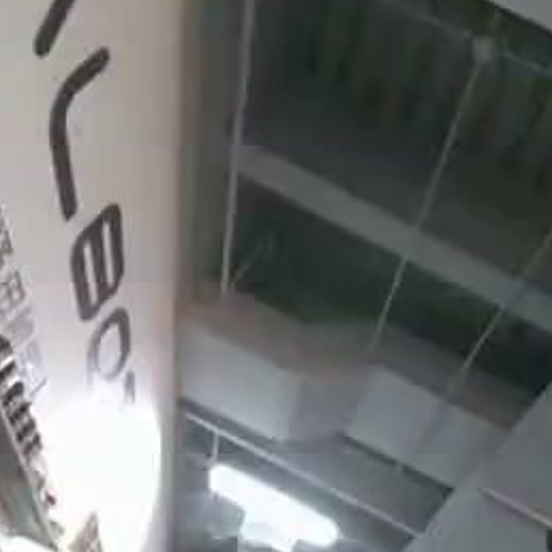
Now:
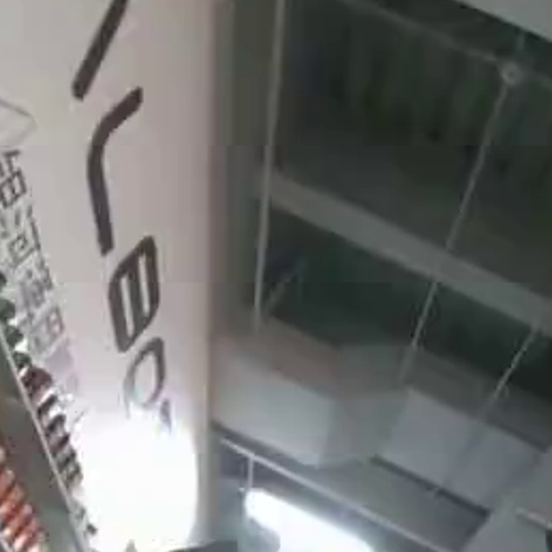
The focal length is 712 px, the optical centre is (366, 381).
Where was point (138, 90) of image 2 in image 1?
[103, 51]
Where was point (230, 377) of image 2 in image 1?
[195, 350]
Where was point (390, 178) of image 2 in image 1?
[361, 153]
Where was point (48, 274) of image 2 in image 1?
[7, 238]
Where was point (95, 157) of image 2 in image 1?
[58, 119]
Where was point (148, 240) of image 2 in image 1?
[113, 207]
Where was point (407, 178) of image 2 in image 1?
[378, 154]
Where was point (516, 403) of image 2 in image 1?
[482, 383]
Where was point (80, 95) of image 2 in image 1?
[42, 52]
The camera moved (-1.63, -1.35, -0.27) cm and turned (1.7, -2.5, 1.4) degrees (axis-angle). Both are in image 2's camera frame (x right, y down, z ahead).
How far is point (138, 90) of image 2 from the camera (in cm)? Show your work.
Same point in image 1: (103, 51)
Lens distortion: small
With the camera's turn undone = (103, 51) rotated by (-1.7, 2.5, -1.4) degrees = (133, 87)
Disparity in x = 133 - 138 = -5 px, too small to triangulate
Depth by eye ≈ 283.5 cm
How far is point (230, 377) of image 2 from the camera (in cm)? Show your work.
Same point in image 1: (195, 350)
Lens distortion: small
With the camera's turn undone = (195, 350) rotated by (-1.7, 2.5, -1.4) degrees = (227, 375)
Disparity in x = 227 - 230 = -3 px, too small to triangulate
Depth by eye ≈ 585.7 cm
